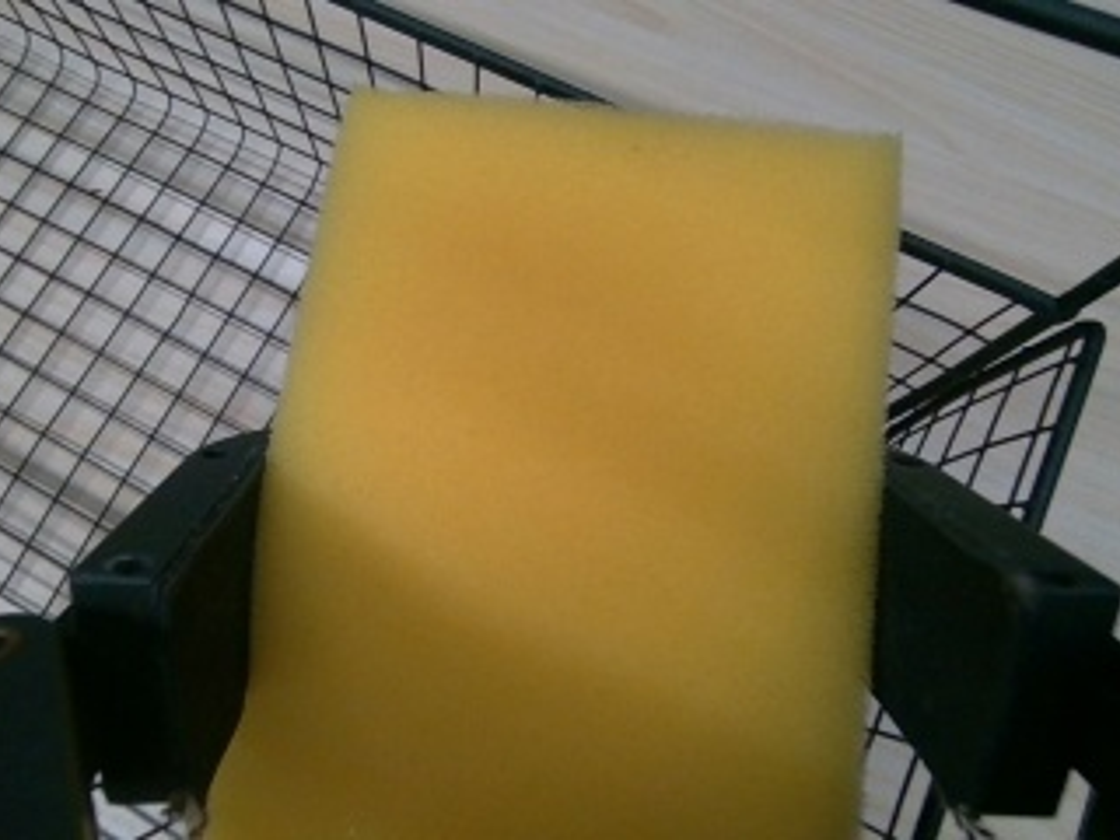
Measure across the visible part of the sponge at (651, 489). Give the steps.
Actual span ≈ 6.7 cm
Opposite edges: (268, 463), (876, 505)
Apparent span = √((876 − 268)² + (505 − 463)²) = 609 px
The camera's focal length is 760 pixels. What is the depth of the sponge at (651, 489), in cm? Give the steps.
Distance from the camera = focal length × actual span / apparent span = 760 × 6.7 / 609 = 8.4 cm
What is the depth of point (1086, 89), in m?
0.23
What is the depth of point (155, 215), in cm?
22.3
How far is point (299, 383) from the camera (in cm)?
8.7
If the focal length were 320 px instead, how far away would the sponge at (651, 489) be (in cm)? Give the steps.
Distance from the camera = focal length × actual span / apparent span = 320 × 6.7 / 609 = 3.5 cm
